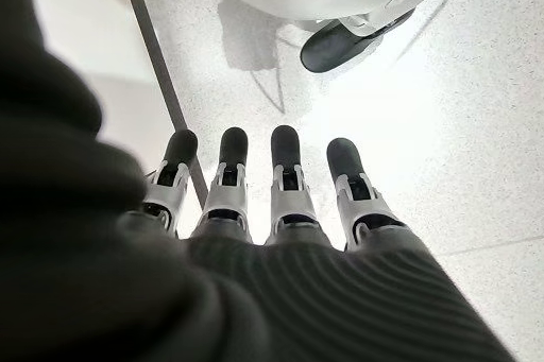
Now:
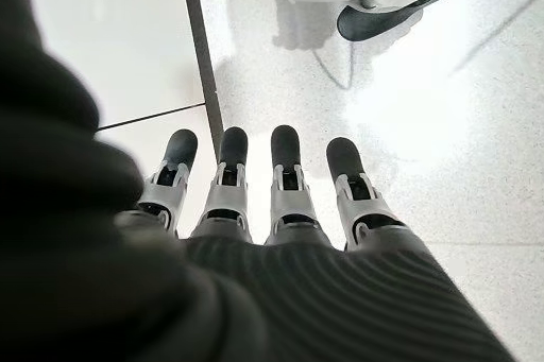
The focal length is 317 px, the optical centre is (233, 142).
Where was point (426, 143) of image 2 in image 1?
[405, 160]
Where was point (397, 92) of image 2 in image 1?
[369, 116]
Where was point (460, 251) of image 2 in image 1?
[456, 259]
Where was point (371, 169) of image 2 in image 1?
hidden
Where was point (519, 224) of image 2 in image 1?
[504, 224]
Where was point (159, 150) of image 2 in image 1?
hidden
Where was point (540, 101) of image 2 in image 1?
[498, 107]
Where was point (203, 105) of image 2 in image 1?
hidden
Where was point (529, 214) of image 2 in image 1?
[511, 213]
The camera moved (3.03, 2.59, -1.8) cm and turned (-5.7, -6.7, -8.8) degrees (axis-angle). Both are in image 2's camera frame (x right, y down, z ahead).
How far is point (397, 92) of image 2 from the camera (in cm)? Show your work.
Match in image 1: (369, 116)
Lens distortion: small
Corrected for the turn = (369, 116) rotated by (5.7, 6.7, 8.8) degrees = (422, 107)
Parallax in x = 422 - 397 = 25 px
Pixels from centre = 422 - 233 = 189 px
Depth = (focal length · move right - pixels from centre · move ahead) / parallax = (317 · 3.03 - 189 · (-1.8)) / 25 = (960.51 - (-340.2)) / 25 = 1300.71 / 25 = 52.0 cm
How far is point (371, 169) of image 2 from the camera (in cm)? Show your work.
Match in image 1: hidden, so can't triangulate
Depth by eye ≈ 56.0 cm
